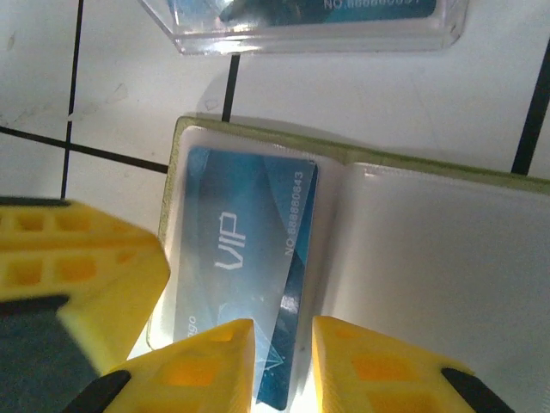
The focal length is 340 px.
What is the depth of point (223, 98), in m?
0.134
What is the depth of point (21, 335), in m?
0.080
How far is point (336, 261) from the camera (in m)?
0.106
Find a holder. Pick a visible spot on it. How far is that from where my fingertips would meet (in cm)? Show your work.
Where the fingertips would meet: pixel (282, 335), depth ≈ 9.3 cm
Holder: pixel (318, 21), depth ≈ 10.6 cm
Ahead = object depth - fingertip depth = 10.6 - 9.3 = 1.3 cm
Right of the fingertips ≈ 1.2 cm
Down from the fingertips ≈ -9.4 cm
Distance = √(ahead² + right² + down²) = √(1.3² + 1.2² + (-9.4)²) = 9.6 cm
